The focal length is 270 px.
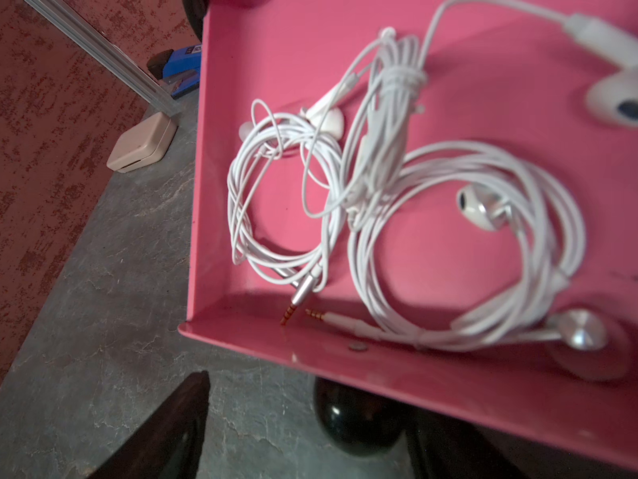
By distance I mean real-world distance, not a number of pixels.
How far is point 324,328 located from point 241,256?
2.26 inches

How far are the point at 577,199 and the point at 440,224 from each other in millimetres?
35

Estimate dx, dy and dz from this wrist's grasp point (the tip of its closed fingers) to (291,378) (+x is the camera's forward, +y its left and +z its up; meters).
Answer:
(0.057, 0.009, -0.024)

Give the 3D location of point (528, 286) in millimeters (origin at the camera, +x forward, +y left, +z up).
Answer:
(78, -57, -12)

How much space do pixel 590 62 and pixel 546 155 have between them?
25mm

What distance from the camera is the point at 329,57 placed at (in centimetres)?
12.6

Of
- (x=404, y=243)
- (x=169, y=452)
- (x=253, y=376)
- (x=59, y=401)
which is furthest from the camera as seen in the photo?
(x=59, y=401)

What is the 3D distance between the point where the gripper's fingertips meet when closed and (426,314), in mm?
51

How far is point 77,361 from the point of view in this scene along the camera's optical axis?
294 mm

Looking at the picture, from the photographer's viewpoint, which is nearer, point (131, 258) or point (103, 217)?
point (131, 258)

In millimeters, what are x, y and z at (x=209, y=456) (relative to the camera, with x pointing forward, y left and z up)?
(161, 67, -123)

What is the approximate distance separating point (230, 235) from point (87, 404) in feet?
0.851

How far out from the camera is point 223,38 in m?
0.143

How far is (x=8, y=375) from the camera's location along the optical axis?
0.394 meters

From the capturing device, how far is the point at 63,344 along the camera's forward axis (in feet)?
1.086

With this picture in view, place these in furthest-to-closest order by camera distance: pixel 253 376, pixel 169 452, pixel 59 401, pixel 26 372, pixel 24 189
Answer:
pixel 24 189 > pixel 26 372 > pixel 59 401 > pixel 253 376 > pixel 169 452

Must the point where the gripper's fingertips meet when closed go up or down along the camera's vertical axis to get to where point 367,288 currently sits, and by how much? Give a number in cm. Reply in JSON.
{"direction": "up", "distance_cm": 3.1}

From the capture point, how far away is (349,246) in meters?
0.110

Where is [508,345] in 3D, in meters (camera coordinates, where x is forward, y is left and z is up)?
(0.085, -0.056, -0.029)

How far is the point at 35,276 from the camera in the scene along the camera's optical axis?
18.46 inches

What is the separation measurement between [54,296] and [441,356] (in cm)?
58.5

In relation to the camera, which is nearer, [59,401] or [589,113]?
[589,113]

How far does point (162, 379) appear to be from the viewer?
0.208 metres

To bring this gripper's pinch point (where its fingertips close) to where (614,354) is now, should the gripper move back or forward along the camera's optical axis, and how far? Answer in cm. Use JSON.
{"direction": "back", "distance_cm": 2.2}

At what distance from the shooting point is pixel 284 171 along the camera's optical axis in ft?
0.444

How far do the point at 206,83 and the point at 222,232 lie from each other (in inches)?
2.92

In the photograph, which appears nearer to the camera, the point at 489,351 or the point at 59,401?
the point at 489,351
